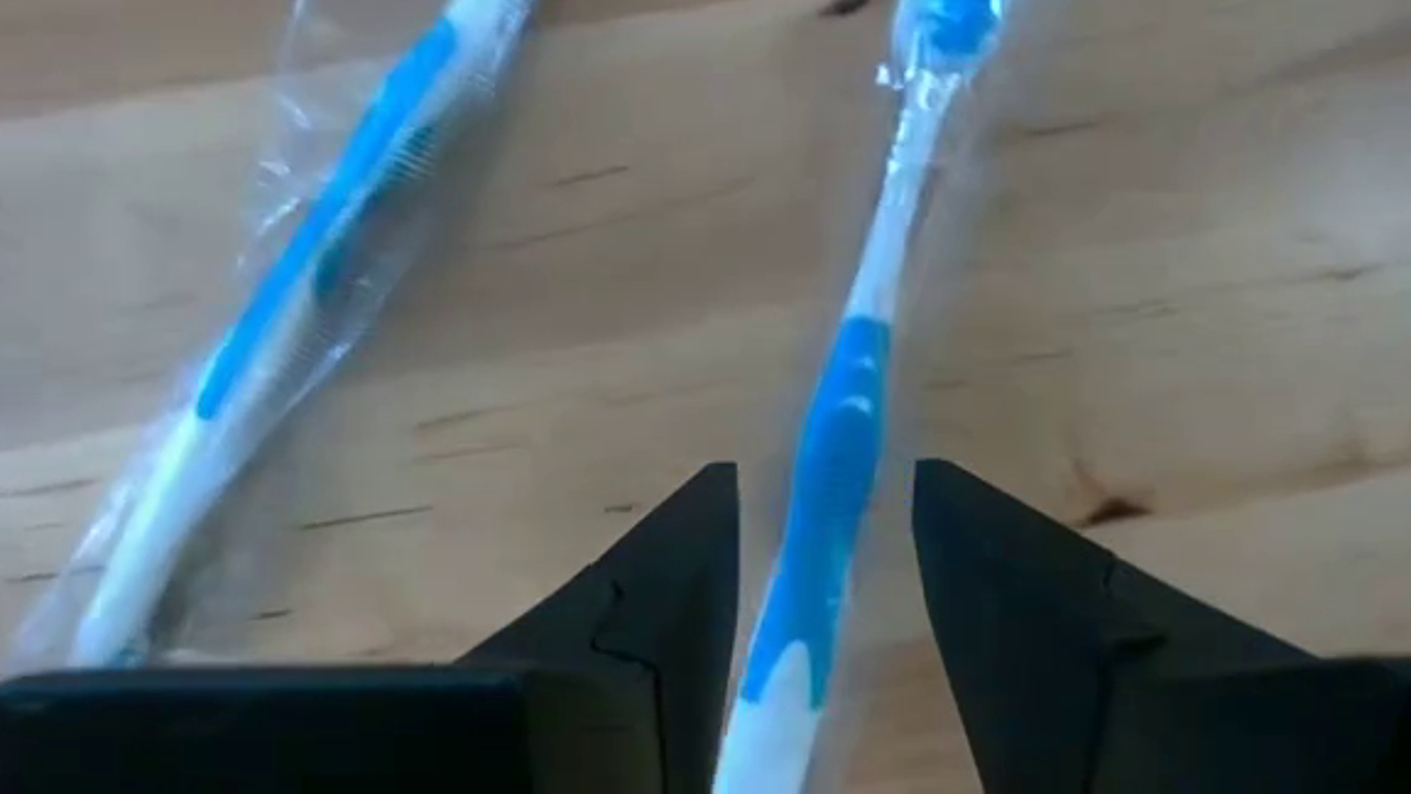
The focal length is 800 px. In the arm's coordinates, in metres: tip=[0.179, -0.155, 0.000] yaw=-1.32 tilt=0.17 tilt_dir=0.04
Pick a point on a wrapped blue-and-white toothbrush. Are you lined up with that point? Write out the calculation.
Wrapped blue-and-white toothbrush: pixel (870, 332)
Spot straight below the gripper: (823, 444)
Gap right in the picture ≈ 0.007 m
Gap up in the picture ≈ 0.019 m
Picture right, in the arm's axes = (cos(yaw), sin(yaw)) = (cos(-1.32), sin(-1.32)) = (0.248, -0.969)
Picture up, in the arm's axes = (-sin(yaw), cos(yaw)) = (0.969, 0.248)
Move = gap right × picture right + gap up × picture up = 0.007 × (0.248, -0.969) + 0.019 × (0.969, 0.248) = (0.020, -0.002) m
New position = tip + move = (0.179, -0.155) + (0.020, -0.002) = (0.199, -0.157) m
Distance to move = √(0.020² + (-0.002)²) = 0.02010 m
Lined up (within 0.02 m)? 0.02010 ≥ 0.02, so no
